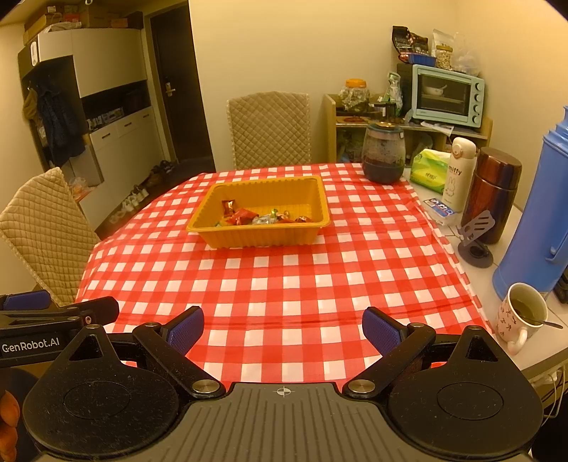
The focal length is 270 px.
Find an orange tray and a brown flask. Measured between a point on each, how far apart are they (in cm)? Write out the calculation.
Orange tray: pixel (321, 199), depth ≈ 54.2 cm
Brown flask: pixel (495, 192), depth ≈ 41.5 cm
Offset across the image ≈ 36.4 cm
Depth offset = 54.2 - 41.5 = 12.7 cm
Distance = sqrt(offset across the image^2 + depth offset^2) = sqrt(36.4^2 + 12.7^2) = 38.6 cm
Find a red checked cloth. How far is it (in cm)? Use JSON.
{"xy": [284, 277], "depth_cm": 46.8}
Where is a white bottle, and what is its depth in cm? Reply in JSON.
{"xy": [458, 174], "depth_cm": 52.9}
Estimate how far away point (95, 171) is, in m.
1.934
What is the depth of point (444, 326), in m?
0.344
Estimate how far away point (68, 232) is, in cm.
87.1
